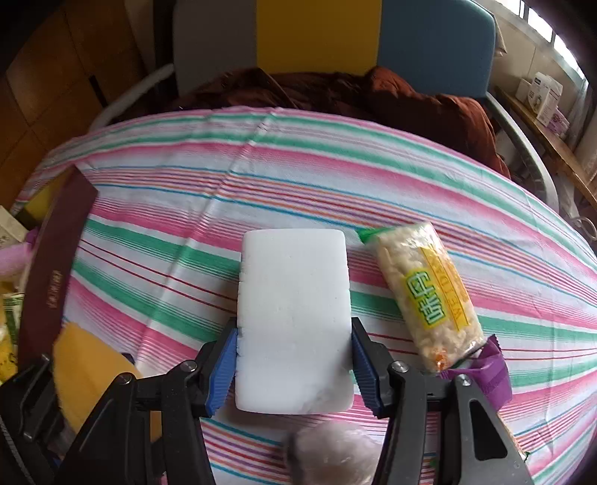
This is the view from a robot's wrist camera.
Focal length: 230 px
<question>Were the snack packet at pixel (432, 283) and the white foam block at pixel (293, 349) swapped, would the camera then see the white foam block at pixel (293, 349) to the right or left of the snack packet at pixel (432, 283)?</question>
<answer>right</answer>
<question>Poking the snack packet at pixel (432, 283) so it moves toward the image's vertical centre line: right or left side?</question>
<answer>right</answer>
